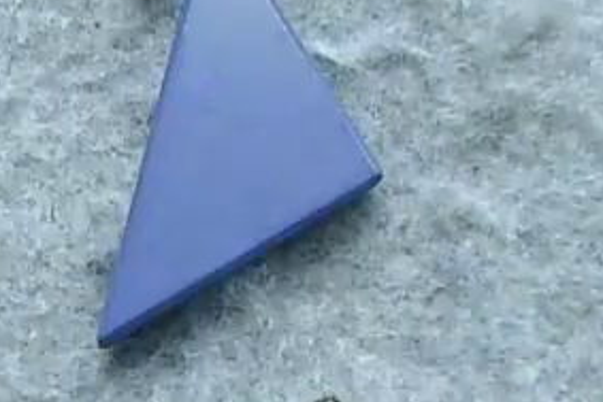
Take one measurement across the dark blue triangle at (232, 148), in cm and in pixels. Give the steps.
Physical size ≈ 3.3 cm
Edge pixels: (152, 128), (372, 185)
Size in pixels = sqrt((372 - 152)^2 + (185 - 128)^2) = 227 px
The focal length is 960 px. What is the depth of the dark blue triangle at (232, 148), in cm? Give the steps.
Distance from the camera = focal length * physical size / size in pixels = 960 * 3.3 / 227 = 14.0 cm
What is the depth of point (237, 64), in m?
0.139
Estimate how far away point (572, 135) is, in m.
0.142
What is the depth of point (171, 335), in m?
0.143
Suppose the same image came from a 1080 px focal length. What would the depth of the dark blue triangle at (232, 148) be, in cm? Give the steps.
Distance from the camera = focal length * physical size / size in pixels = 1080 * 3.3 / 227 = 15.7 cm
